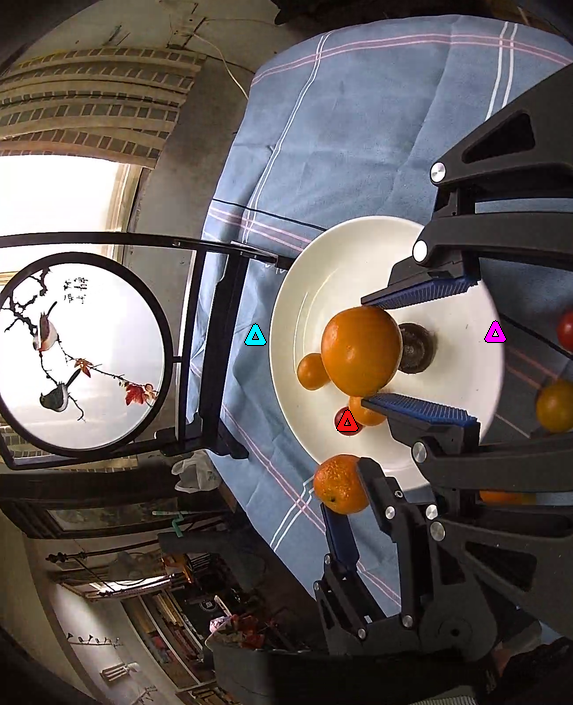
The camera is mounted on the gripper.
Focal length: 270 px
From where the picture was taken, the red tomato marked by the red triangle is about 254 millimeters away.
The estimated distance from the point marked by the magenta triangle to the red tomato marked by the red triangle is 158 millimeters.
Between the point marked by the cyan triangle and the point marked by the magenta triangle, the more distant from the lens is the point marked by the cyan triangle.
